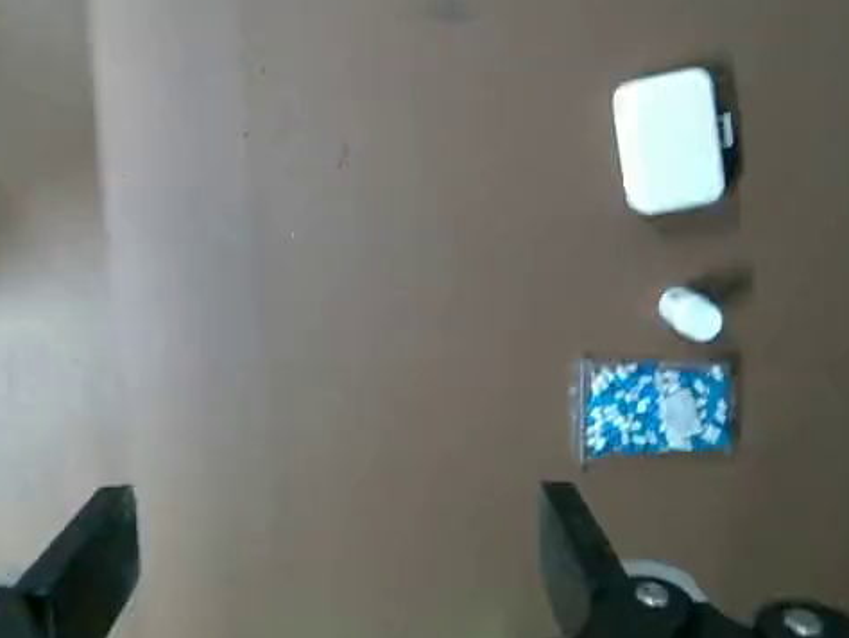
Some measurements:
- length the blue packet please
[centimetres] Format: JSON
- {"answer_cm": 14.4}
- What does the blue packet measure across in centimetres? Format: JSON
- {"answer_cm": 8.5}
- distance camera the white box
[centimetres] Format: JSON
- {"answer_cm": 55.4}
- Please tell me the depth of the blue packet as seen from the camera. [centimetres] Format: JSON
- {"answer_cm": 61.5}
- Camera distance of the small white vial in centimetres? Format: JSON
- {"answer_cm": 56.8}
